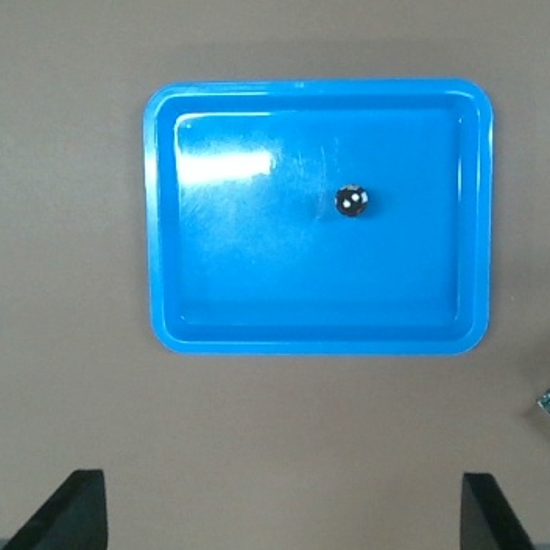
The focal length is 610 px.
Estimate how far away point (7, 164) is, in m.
0.616
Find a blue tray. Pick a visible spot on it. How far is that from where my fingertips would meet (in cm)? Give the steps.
Where the fingertips would meet: at (283, 506), depth ~ 16.4 cm
Blue tray: at (265, 267), depth ~ 62.1 cm
Ahead = object depth - fingertip depth = 62.1 - 16.4 = 45.7 cm
Right of the fingertips ~ -4.7 cm
Down from the fingertips ~ -7.3 cm
Distance = sqrt(ahead**2 + right**2 + down**2) = sqrt(45.7**2 + (-4.7)**2 + (-7.3)**2) = 46.5 cm
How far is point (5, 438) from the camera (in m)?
0.655
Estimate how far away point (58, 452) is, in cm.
65.5
